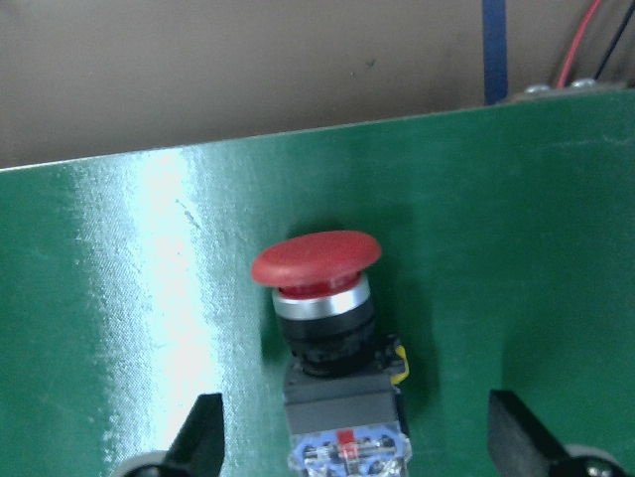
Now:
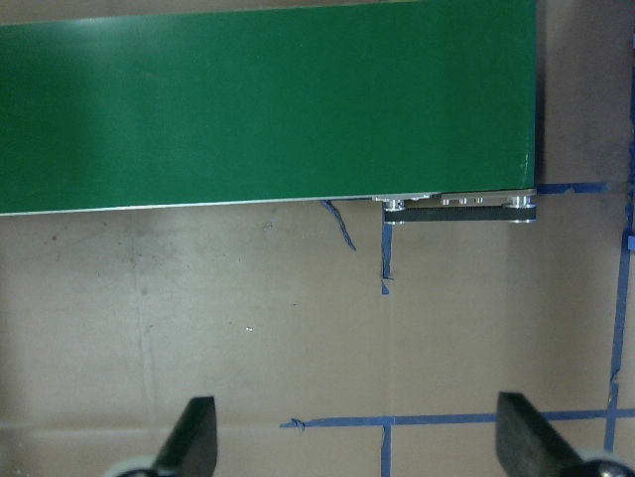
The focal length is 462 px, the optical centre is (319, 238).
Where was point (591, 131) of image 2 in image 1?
out of view
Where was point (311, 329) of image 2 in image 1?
out of view
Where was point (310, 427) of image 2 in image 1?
out of view
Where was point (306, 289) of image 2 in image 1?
out of view
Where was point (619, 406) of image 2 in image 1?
out of view
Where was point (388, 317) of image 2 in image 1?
out of view
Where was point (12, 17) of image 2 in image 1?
out of view
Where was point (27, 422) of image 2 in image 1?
out of view
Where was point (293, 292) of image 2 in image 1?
out of view
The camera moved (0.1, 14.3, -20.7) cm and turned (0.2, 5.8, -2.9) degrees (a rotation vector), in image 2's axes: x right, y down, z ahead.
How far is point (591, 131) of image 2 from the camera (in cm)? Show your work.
In image 1: out of view, so can't triangulate
Estimated depth ≈ 44.1 cm
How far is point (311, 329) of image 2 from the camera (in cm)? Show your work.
In image 1: out of view, so can't triangulate
Estimated depth ≈ 47.2 cm
